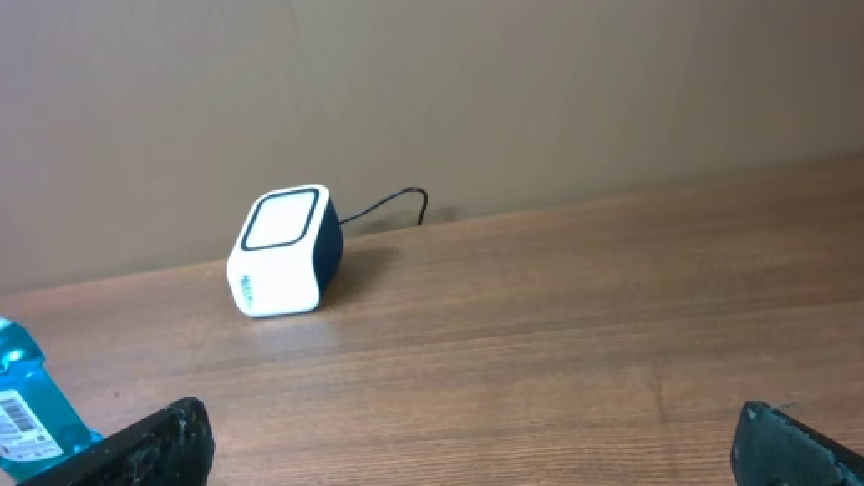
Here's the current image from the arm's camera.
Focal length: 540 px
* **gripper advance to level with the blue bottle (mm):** 172
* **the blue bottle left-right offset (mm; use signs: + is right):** -276
